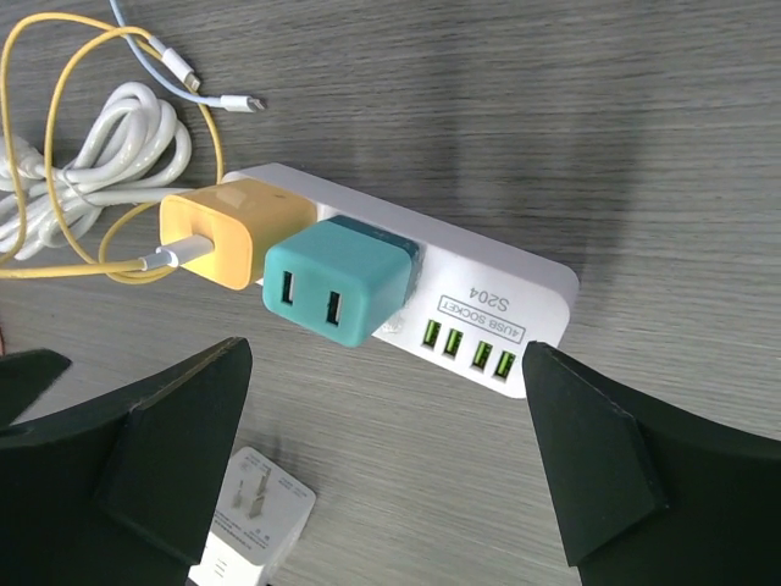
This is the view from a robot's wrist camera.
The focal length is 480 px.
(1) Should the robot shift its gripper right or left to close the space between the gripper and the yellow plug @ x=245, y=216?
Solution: Left.
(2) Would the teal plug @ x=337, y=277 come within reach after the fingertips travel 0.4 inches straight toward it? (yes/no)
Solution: No.
